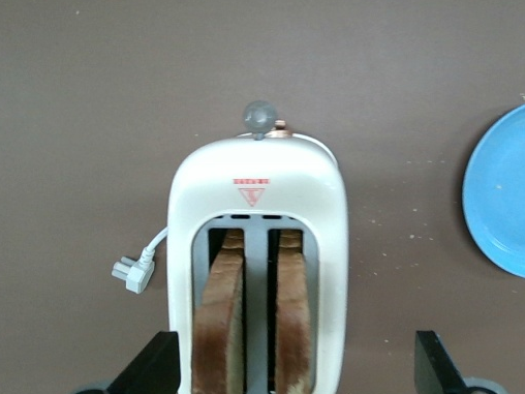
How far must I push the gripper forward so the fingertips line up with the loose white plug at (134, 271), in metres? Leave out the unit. 0.245
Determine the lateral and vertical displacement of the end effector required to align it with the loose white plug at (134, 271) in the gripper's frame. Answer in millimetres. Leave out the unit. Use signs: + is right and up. (-186, -45)
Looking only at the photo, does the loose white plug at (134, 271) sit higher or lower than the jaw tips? higher
